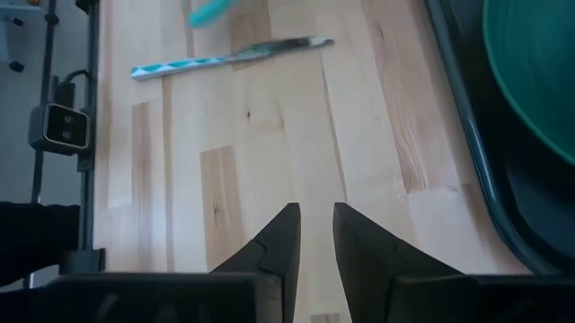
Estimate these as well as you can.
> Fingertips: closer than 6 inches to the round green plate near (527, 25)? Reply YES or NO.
NO
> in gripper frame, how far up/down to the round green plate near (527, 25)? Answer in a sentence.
The up/down move of the end effector in its own frame that lines it up with the round green plate near (527, 25) is 7.5 centimetres up.
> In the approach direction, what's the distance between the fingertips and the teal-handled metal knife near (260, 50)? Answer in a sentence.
Looking down the gripper's axis, the fingertips are behind the teal-handled metal knife near (260, 50) by 20.9 centimetres.
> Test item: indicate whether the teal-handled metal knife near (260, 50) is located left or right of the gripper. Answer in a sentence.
Relative to the gripper, the teal-handled metal knife near (260, 50) is on the left.
